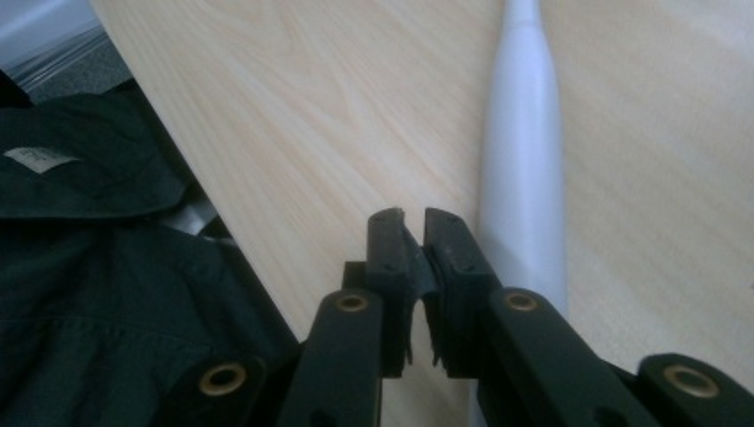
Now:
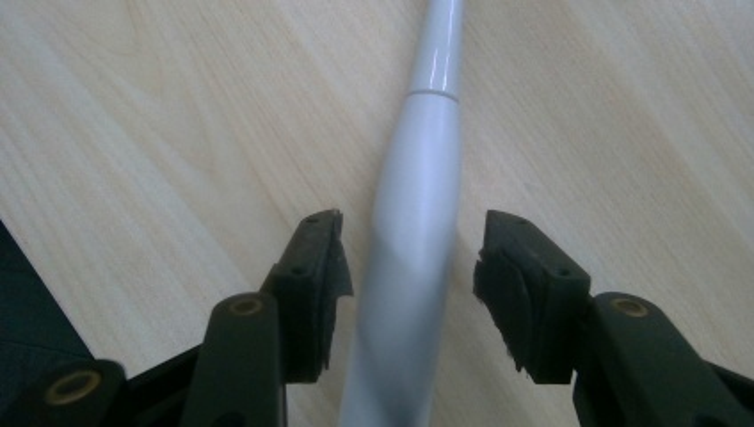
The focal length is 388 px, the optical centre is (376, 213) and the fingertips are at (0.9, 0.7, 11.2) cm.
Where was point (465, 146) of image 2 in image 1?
[556, 82]
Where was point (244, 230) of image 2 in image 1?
[374, 156]
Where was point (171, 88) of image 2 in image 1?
[315, 69]
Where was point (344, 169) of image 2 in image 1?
[453, 106]
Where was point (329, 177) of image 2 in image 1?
[442, 111]
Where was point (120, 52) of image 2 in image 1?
[280, 53]
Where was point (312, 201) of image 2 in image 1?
[429, 132]
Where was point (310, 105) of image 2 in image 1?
[420, 67]
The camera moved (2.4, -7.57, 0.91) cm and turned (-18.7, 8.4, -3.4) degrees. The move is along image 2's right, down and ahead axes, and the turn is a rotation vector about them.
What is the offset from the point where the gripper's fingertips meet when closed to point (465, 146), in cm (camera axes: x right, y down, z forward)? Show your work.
In image 1: (556, 82)
Lens distortion: small
With the camera's turn undone = (556, 82) rotated by (18.7, -8.4, 3.4) degrees = (527, -57)
Parallax in y = -57 - 146 = -203 px
Pixels from centre = -57 - 213 = -270 px
Depth = (focal length * move down - pixels from centre * move ahead) / parallax = (388 * (-7.57) - (-270) * 0.91) / (-203) = (-2937.16 - (-245.7)) / (-203) = -2691.46 / (-203) = 13.3 cm
Right of the camera = (x - centre x) * depth / focal length = (465 - 376) * 13.3 / 388 = 3.1 cm
Down from the camera = (y - centre y) * depth / focal length = (146 - 213) * 13.3 / 388 = -2.3 cm
From the fingertips = (right, down, depth) - fingertips = (3.1, -2.3, 13.3) - (0.9, 0.7, 11.2) = (2.2, -3.0, 2.1) cm
Between the fingers? no
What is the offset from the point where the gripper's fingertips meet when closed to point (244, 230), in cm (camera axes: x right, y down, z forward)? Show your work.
In image 1: (374, 156)
Lens distortion: small
With the camera's turn undone = (374, 156) rotated by (18.7, -8.4, 3.4) degrees = (321, 11)
Parallax in y = 11 - 230 = -219 px
Pixels from centre = 11 - 213 = -202 px
Depth = (focal length * move down - pixels from centre * move ahead) / parallax = (388 * (-7.57) - (-202) * 0.91) / (-219) = (-2937.16 - (-183.82)) / (-219) = -2753.34 / (-219) = 12.6 cm
Right of the camera = (x - centre x) * depth / focal length = (244 - 376) * 12.6 / 388 = -4.3 cm
Down from the camera = (y - centre y) * depth / focal length = (230 - 213) * 12.6 / 388 = 0.6 cm
From the fingertips = (right, down, depth) - fingertips = (-4.3, 0.6, 12.6) - (0.9, 0.7, 11.2) = (-5.2, -0.1, 1.4) cm
Between the fingers? no
